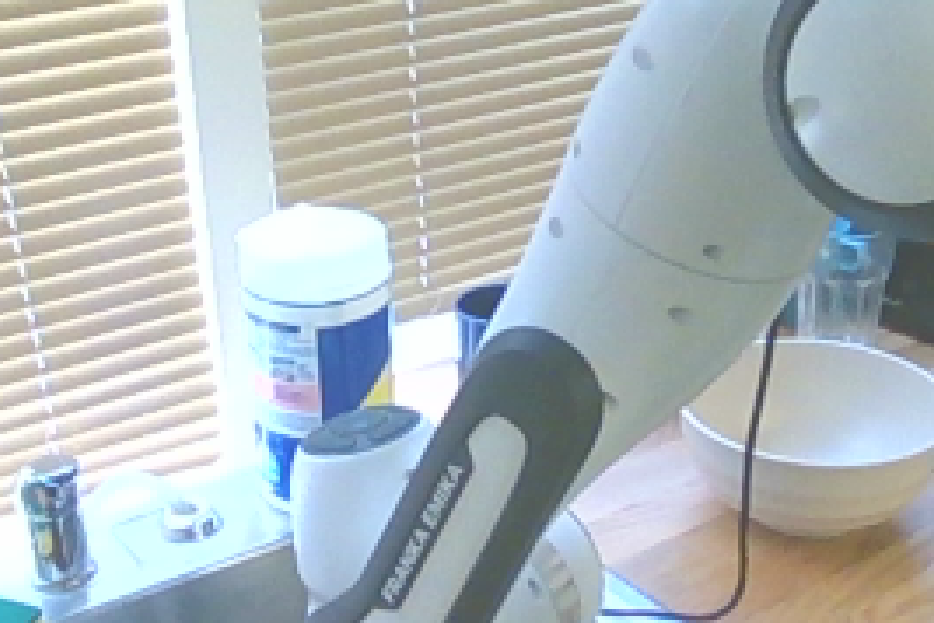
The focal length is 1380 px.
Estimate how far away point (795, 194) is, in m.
0.517
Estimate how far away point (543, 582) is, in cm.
68.9
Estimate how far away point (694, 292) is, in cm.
54.3
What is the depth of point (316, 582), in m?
0.758
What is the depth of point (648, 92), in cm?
52.2
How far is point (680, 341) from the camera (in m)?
0.553
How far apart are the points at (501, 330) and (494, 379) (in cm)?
2.2
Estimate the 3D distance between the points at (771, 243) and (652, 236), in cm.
4.5
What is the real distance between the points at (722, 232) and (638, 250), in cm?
3.4
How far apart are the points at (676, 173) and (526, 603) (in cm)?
25.2
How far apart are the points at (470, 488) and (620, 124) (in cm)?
16.3
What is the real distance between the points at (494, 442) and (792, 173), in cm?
16.0
